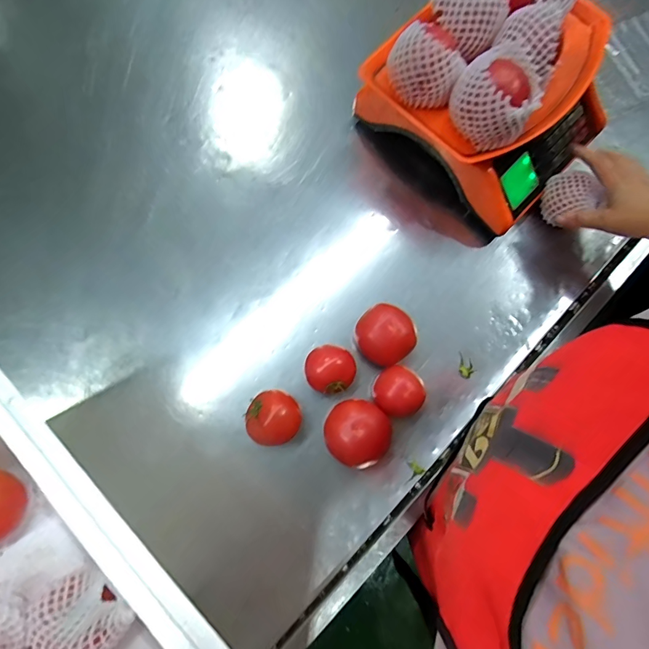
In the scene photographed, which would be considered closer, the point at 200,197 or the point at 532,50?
the point at 532,50

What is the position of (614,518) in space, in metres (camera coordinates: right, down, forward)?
(0.144, 0.096, 0.195)

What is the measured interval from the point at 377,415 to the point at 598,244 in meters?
0.426

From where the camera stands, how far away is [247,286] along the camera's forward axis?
1.847 feet

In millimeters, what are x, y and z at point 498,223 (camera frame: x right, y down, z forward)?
(246, -142, 554)

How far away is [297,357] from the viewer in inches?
21.49

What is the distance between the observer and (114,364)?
0.541 meters

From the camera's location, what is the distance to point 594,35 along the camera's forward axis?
497 millimetres

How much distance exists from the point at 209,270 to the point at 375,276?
0.239m

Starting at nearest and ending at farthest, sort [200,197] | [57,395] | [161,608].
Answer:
[161,608] < [57,395] < [200,197]

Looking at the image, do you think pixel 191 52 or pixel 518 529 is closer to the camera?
pixel 518 529

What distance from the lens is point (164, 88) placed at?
0.621 meters

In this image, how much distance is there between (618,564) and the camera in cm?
18.3

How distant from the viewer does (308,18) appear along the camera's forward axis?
649mm

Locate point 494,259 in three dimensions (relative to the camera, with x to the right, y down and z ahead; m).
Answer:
(0.251, -0.096, 0.578)

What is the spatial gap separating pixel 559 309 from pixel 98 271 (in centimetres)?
66.5

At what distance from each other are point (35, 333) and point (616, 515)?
0.661 meters

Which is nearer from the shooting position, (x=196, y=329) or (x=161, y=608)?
(x=161, y=608)

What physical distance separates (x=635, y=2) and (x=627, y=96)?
281 mm

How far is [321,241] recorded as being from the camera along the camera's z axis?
581 mm

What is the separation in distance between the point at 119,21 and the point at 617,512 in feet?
2.983

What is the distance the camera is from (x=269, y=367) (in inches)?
21.42

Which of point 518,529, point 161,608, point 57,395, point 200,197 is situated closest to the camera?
point 518,529
